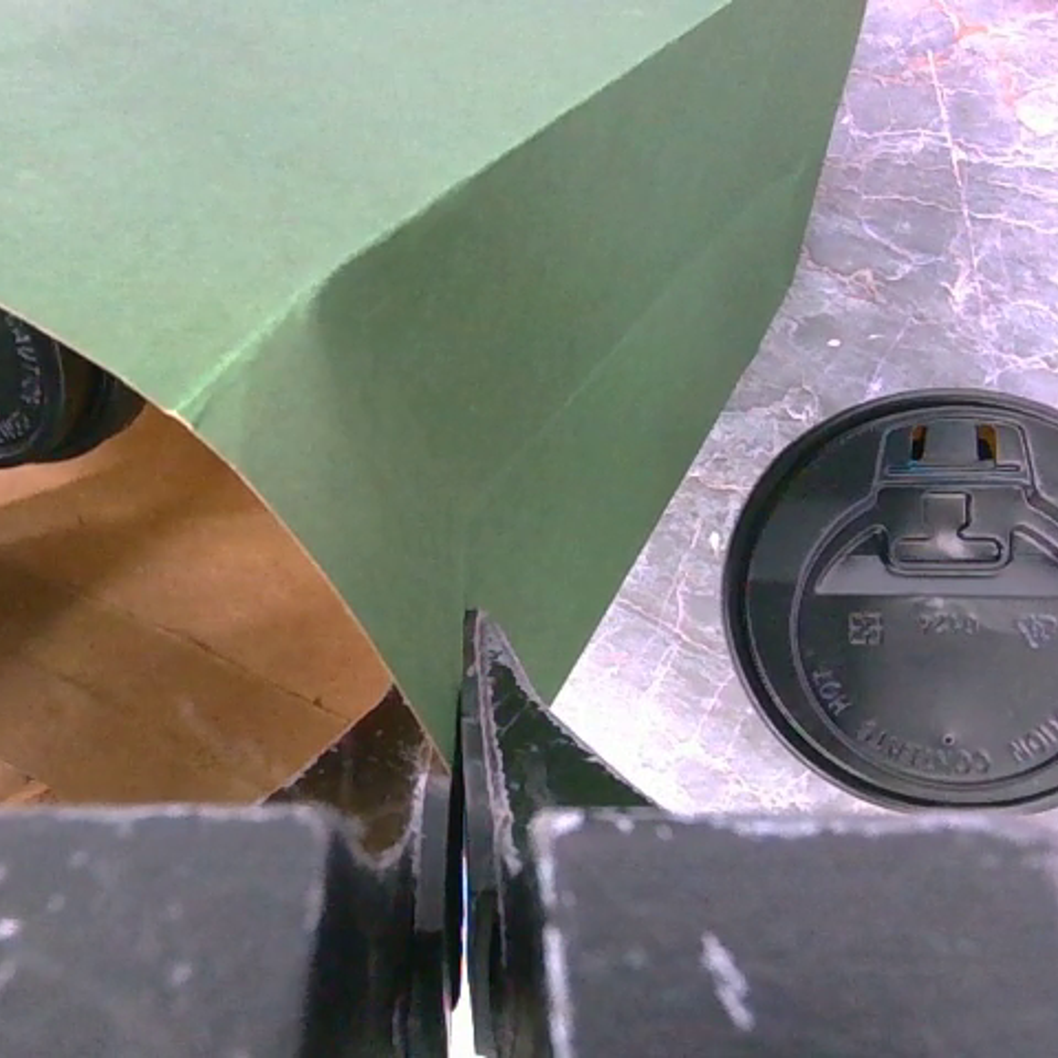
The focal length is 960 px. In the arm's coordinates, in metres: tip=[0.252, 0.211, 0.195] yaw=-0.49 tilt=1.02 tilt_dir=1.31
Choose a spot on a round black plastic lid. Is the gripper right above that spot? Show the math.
Round black plastic lid: pixel (959, 578)
Where the gripper would land: (654, 629)
Gap right in the image ≈ 0.079 m
Gap up in the image ≈ 0.011 m
Image right, in the arm's axes = (cos(yaw), sin(yaw)) = (cos(-0.49), sin(-0.49)) = (0.882, -0.471)
Image up, in the arm's axes = (-sin(yaw), cos(yaw)) = (0.471, 0.882)
Move = gap right × image right + gap up × image up = 0.079 × (0.882, -0.471) + 0.011 × (0.471, 0.882) = (0.075, -0.028) m
New position = tip + move = (0.252, 0.211) + (0.075, -0.028) = (0.327, 0.183) m
Length of the move = √(0.075² + (-0.028)²) = 0.080 m
Lined up (within 0.02 m)? 0.080 ≥ 0.02, so no
